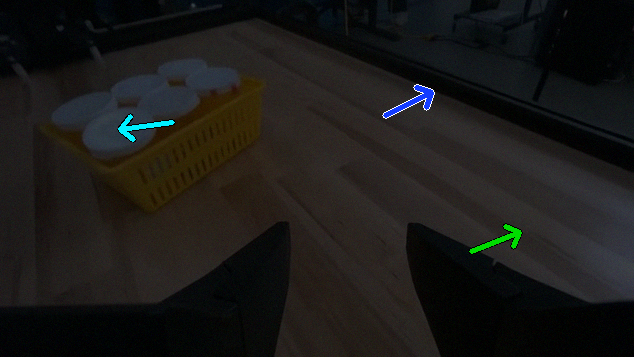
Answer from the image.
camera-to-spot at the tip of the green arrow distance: 22.0 centimetres
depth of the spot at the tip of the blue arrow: 38.5 centimetres
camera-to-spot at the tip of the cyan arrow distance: 21.8 centimetres
